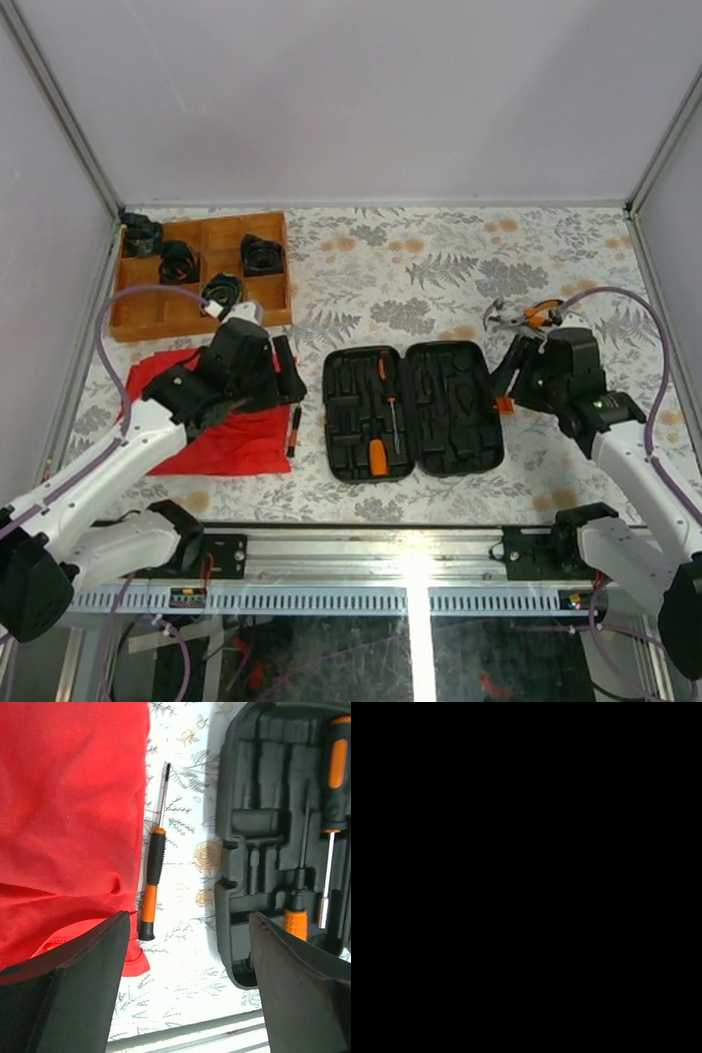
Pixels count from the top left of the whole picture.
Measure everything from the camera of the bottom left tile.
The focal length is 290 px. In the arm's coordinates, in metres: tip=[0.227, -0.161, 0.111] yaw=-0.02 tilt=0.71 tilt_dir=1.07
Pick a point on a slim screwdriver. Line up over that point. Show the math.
Slim screwdriver: at (153, 881)
Where the gripper would land: (149, 877)
Error right in the image ~ 0.003 m
Error up in the image ~ -0.003 m
Image right, in the arm's axes = (cos(yaw), sin(yaw)) = (cos(-0.02), sin(-0.02)) = (1.000, -0.020)
Image up, in the arm's axes = (-sin(yaw), cos(yaw)) = (0.020, 1.000)
Move = error right * image right + error up * image up = 0.003 * (1.000, -0.020) + (-0.003) * (0.020, 1.000) = (0.003, -0.003) m
Goal = tip + move = (0.227, -0.161) + (0.003, -0.003) = (0.230, -0.164) m
Distance to move = sqrt(0.003**2 + (-0.003)**2) = 0.004 m
Lined up before moving (within 0.02 m)? 0.004 < 0.02, so yes
